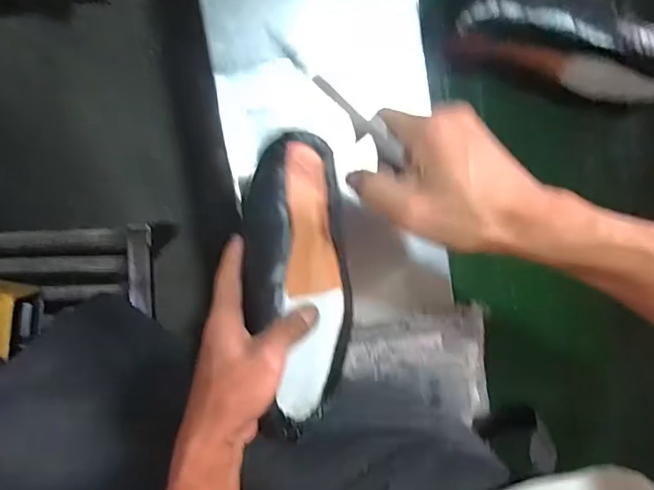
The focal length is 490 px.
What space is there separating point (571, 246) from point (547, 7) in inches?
12.57

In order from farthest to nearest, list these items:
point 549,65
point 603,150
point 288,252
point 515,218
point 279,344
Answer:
point 603,150
point 549,65
point 288,252
point 279,344
point 515,218

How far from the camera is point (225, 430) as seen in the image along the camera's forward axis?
1.095 ft

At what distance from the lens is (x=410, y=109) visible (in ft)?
1.827

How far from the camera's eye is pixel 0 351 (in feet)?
2.587

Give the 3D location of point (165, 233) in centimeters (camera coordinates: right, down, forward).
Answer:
(-41.4, -2.4, 122.4)

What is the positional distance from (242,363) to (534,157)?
43.9 centimetres

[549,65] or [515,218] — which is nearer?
[515,218]

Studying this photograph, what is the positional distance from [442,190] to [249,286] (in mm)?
184

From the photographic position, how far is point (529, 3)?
516mm

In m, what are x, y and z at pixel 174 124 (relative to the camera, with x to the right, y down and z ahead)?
(-0.386, -0.296, 1.234)

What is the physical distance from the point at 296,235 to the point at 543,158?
35.1 centimetres

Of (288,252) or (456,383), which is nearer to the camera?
(288,252)

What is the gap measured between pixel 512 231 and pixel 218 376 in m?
0.221

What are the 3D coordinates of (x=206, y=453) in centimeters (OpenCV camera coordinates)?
(-8.5, 14.6, 32.4)

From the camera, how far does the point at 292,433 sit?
1.340 feet

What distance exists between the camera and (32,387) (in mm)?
447

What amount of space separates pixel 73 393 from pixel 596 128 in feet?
2.121

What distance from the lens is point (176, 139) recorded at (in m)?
1.241

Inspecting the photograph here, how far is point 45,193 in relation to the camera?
1.177 m

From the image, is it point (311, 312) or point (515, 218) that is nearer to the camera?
point (515, 218)

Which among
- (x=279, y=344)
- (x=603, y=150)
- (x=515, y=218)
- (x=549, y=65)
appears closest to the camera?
(x=515, y=218)

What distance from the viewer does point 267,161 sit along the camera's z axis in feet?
1.441
